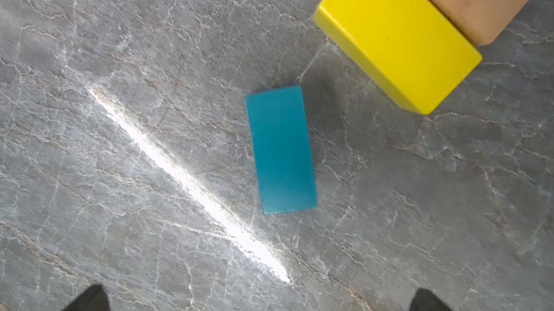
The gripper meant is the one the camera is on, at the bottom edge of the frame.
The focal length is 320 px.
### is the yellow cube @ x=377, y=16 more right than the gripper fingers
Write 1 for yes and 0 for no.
1

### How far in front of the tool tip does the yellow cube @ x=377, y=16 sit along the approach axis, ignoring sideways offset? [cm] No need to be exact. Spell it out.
Seven centimetres

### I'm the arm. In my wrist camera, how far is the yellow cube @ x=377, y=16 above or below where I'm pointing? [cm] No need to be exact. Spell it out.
Up by seven centimetres

